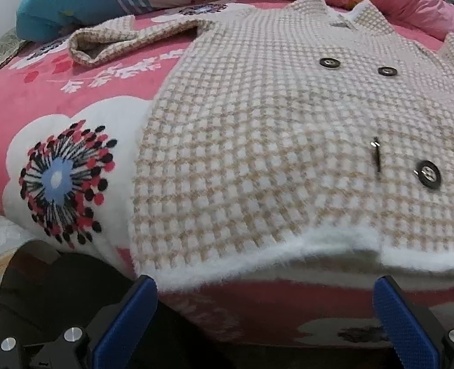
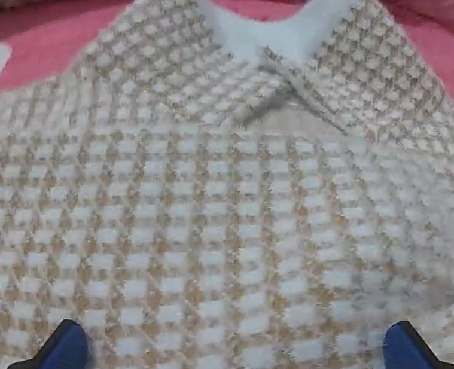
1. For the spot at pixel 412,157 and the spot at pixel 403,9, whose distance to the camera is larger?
The spot at pixel 403,9
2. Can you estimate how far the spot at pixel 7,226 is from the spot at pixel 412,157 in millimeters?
199 mm
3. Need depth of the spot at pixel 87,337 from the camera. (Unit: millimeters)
106 mm
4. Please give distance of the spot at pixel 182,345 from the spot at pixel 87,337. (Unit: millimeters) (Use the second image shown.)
31 mm
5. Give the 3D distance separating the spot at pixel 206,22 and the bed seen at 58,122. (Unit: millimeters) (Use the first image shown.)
262 mm
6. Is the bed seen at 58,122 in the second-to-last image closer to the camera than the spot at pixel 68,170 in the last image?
No
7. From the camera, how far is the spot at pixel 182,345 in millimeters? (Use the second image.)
107 mm
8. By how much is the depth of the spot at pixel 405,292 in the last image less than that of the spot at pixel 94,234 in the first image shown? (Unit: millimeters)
94 mm
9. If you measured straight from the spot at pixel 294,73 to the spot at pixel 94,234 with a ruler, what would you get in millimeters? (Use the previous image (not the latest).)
254 mm
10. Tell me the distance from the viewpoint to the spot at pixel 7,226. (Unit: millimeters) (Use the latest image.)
131 mm
